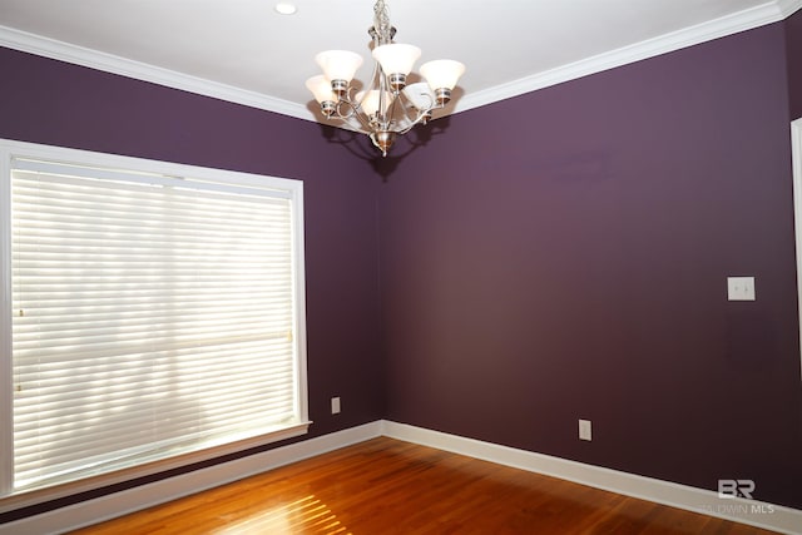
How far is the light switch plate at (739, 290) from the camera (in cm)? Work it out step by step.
Edges: (727, 289), (755, 289)
Real span ≈ 15.3 cm
Span in the image = 755 - 727 = 28 px
Focal length ≈ 530 px
Depth = focal length × real span / span in the image = 530 × 15.3 / 28 = 289.6 cm
